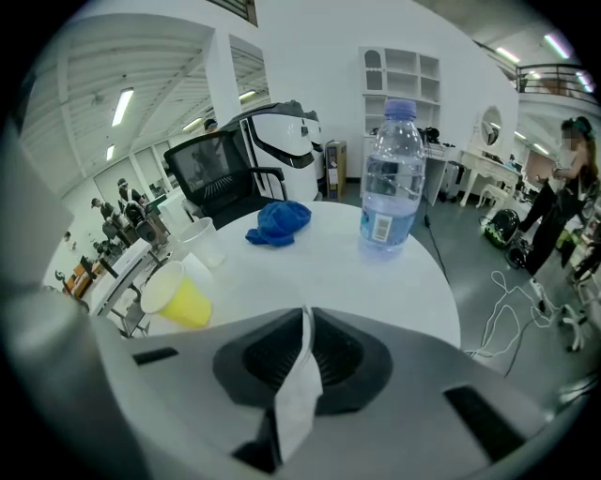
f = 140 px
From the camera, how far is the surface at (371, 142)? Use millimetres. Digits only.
1244
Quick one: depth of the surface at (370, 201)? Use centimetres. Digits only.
14.8
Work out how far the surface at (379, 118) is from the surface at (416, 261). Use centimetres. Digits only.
197.3
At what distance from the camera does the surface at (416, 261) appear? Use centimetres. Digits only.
17.9
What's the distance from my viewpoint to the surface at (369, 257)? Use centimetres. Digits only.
20.0
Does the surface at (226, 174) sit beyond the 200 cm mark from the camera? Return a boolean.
False
